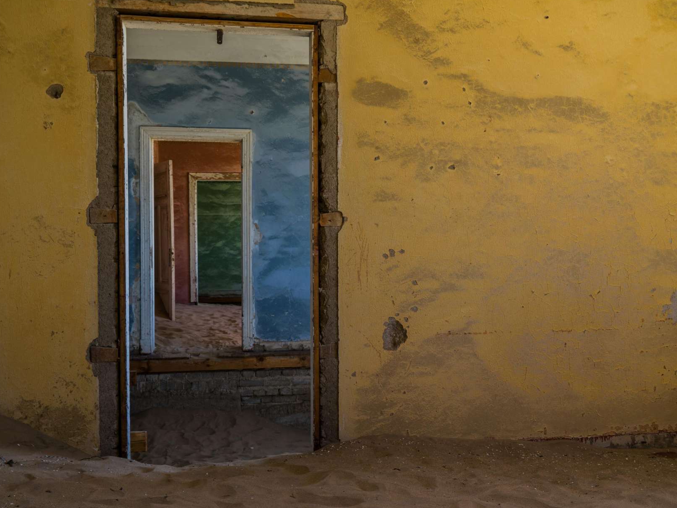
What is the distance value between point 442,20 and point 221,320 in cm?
569

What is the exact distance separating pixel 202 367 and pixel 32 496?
10.7 feet

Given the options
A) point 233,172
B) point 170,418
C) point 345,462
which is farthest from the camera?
point 233,172

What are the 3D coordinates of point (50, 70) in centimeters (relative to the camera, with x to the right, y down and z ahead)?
(-147, -94, 301)

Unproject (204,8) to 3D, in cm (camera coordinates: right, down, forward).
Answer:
(-70, -128, 306)

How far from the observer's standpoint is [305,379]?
18.8 feet

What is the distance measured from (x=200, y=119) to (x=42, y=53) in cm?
285

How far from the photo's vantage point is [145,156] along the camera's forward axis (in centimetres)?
576

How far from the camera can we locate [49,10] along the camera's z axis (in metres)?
3.00

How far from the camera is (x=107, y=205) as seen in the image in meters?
3.05

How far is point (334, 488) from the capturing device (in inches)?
101

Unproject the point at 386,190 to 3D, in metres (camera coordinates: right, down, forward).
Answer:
(0.27, -0.35, 3.21)

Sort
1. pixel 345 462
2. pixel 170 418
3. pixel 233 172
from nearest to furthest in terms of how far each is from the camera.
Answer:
pixel 345 462 < pixel 170 418 < pixel 233 172

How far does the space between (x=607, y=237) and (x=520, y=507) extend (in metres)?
1.73

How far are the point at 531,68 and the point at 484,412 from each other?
6.49ft

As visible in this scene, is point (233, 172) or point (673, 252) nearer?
point (673, 252)

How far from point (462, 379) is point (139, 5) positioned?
8.69ft

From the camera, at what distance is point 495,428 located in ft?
10.8

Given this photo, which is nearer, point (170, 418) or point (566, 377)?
point (566, 377)

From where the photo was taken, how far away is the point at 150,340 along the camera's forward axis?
5.74m

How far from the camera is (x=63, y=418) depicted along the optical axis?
304cm

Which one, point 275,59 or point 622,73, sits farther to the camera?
point 275,59

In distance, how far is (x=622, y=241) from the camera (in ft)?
11.1
